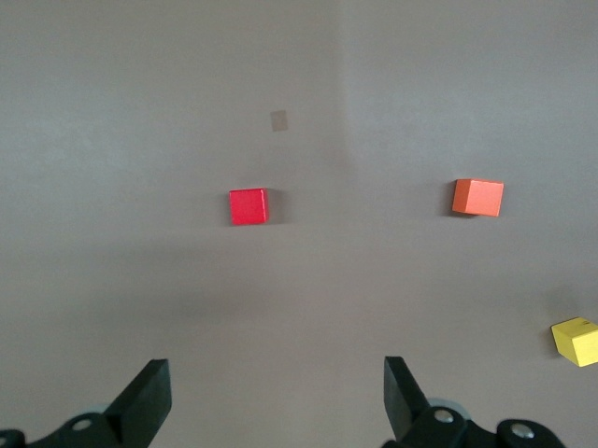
Is the yellow cube near column 576, row 341 more than 1000 millimetres from where the picture was taken? Reply YES or NO. NO.
How far apart are the yellow cube near column 576, row 341 and the orange cube near column 477, row 197 in real space, point to point? Tell me briefly. Approximately 267 millimetres.
i need the depth for pixel column 73, row 249
Answer in a sentence. It's roughly 571 millimetres from the lens.
How far back from the lens is the orange cube near column 477, row 197? Tell me briefly. 508 millimetres, roughly.
What's the z-distance of the red block near column 249, row 206 from the camera? Tell me briefly. Depth: 521 millimetres.
So how far away from us is pixel column 239, row 157 in this picture? Answer in a sentence. That's 552 millimetres.
How far is pixel column 447, row 267 away from the red block near column 249, row 206? Tell me briefly. Estimated: 323 millimetres.
Please report the distance between the lens and pixel column 469, row 392. Answer in a sentence. It's 596 millimetres away.
